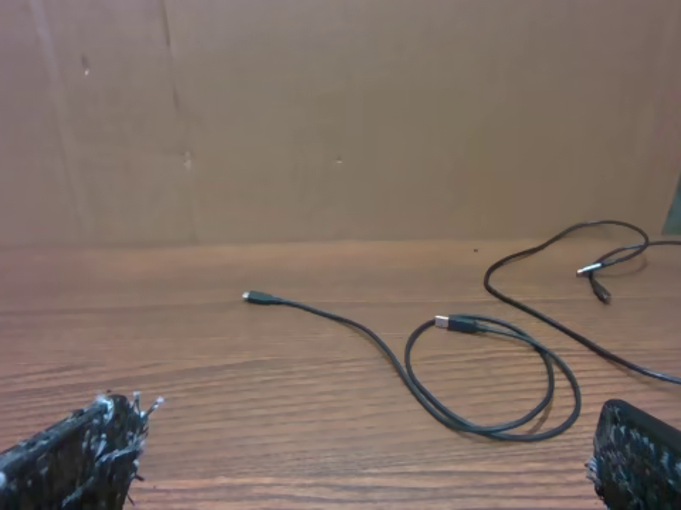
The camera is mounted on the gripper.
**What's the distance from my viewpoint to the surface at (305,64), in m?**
0.551 m

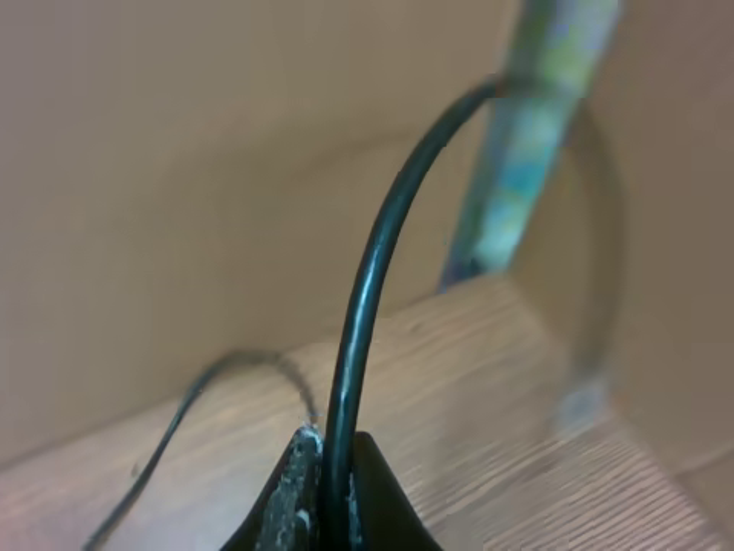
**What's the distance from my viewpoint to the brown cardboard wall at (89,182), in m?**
0.237 m

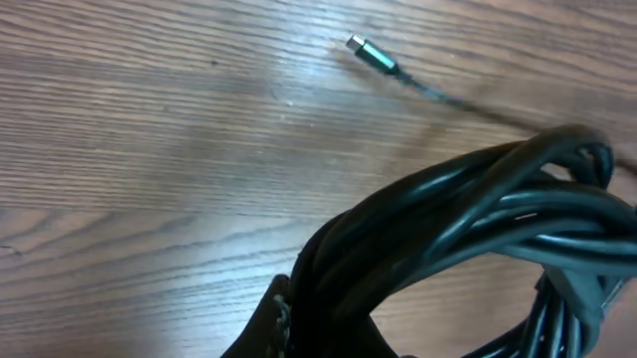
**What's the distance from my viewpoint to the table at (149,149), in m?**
0.200 m

